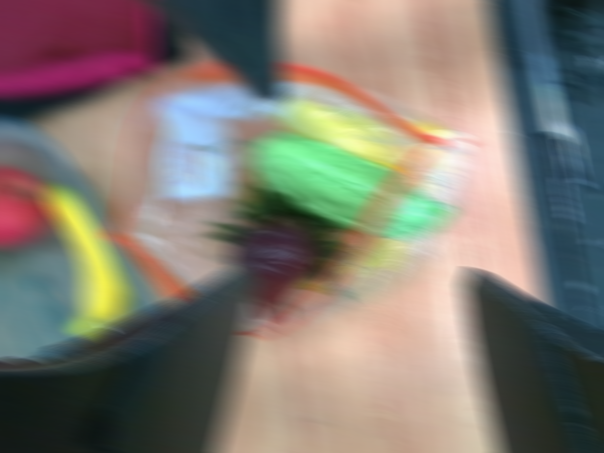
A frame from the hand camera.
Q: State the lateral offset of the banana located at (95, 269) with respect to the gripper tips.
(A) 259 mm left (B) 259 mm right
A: (A)
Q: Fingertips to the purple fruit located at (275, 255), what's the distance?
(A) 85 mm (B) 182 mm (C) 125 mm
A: (A)
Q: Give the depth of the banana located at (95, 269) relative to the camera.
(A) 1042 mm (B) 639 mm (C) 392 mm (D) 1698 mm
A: (C)
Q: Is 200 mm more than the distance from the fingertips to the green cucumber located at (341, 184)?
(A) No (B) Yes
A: (B)
